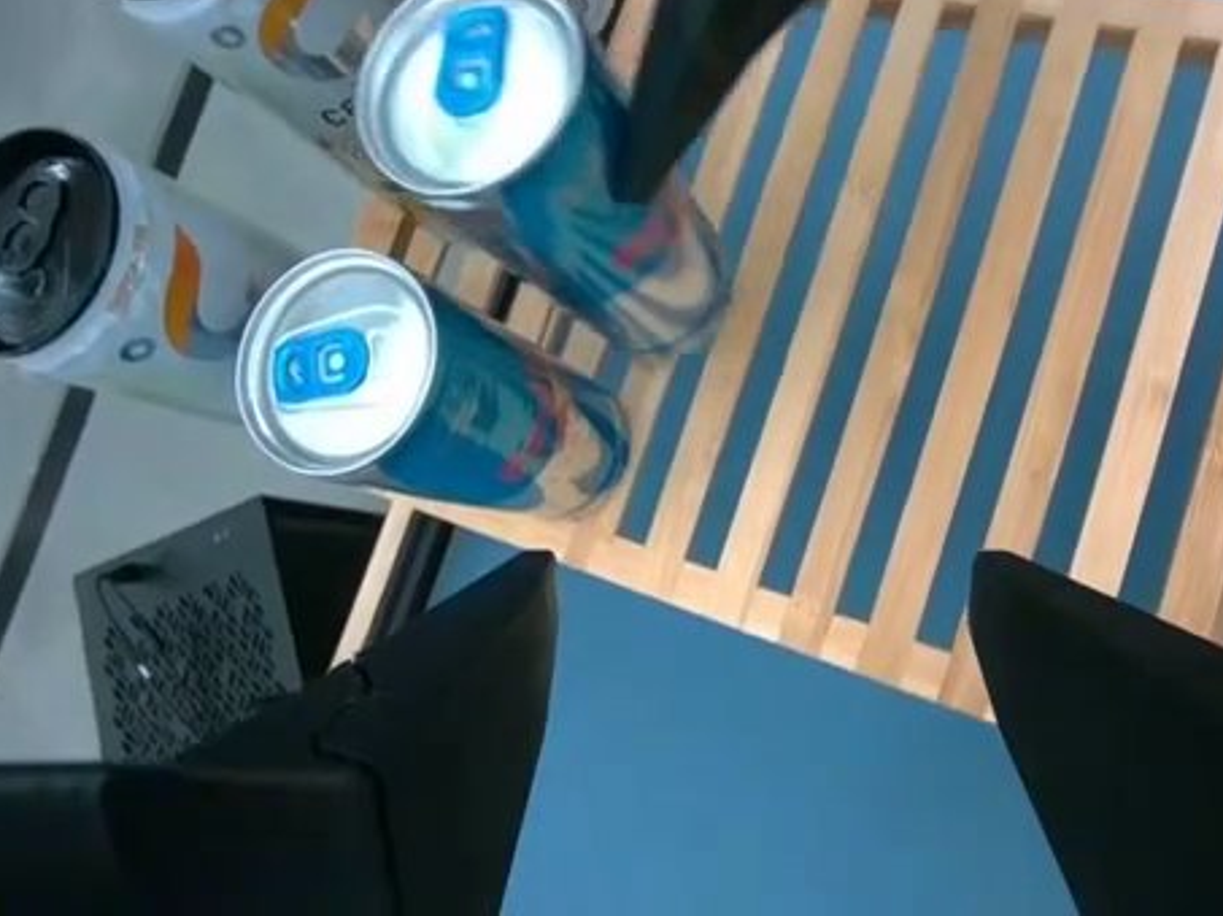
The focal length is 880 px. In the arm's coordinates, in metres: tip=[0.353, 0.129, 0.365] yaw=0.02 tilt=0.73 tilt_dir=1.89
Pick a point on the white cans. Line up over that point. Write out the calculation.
White cans: at (68, 266)
Spot straight below the gripper: (890, 707)
Offset right in the image ≈ -0.158 m
Offset up in the image ≈ 0.083 m
Image right, in the arm's axes = (cos(yaw), sin(yaw)) = (cos(0.02), sin(0.02)) = (1.000, 0.020)
Image up, in the arm's axes = (-sin(yaw), cos(yaw)) = (-0.020, 1.000)
Move = offset right × image right + offset up × image up = -0.158 × (1.000, 0.020) + 0.083 × (-0.020, 1.000) = (-0.160, 0.080) m
Goal = tip + move = (0.353, 0.129) + (-0.160, 0.080) = (0.193, 0.209) m
Length of the move = √((-0.160)² + 0.080²) = 0.179 m
Already lined up (within 0.02 m)? 0.179 ≥ 0.02, so no
